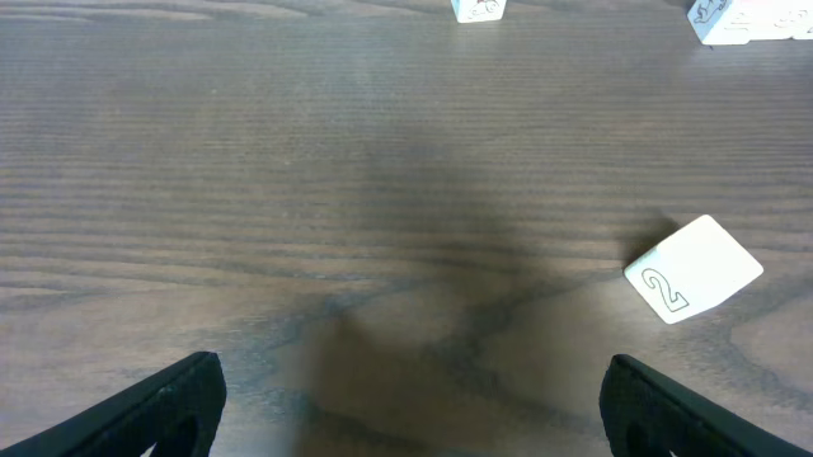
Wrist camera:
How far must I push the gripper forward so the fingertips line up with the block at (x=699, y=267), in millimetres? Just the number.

67

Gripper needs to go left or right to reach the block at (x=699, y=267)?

right

